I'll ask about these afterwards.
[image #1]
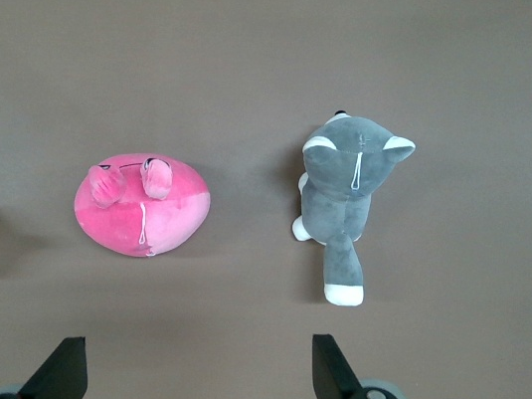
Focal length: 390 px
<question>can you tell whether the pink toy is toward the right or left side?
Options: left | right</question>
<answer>left</answer>
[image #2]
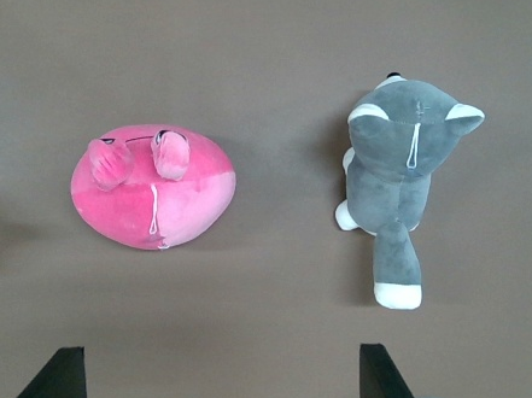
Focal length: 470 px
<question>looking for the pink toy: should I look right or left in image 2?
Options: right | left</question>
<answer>left</answer>
